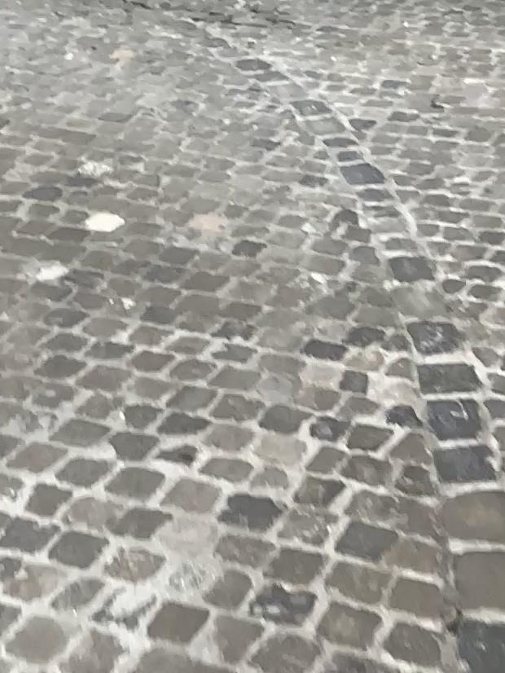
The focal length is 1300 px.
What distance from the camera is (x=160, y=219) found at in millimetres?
3513

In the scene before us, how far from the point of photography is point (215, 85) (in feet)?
14.8

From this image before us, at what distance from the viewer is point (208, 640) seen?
2.04 meters

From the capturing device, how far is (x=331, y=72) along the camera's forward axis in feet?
15.2

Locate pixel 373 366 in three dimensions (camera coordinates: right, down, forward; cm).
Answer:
(26, 6, 279)

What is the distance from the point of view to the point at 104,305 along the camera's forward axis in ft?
10.1

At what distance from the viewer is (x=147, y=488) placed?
7.92ft

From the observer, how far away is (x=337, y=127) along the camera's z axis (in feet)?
13.5

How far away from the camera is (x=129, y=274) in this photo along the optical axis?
3224mm

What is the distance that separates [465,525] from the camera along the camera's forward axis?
7.47 ft
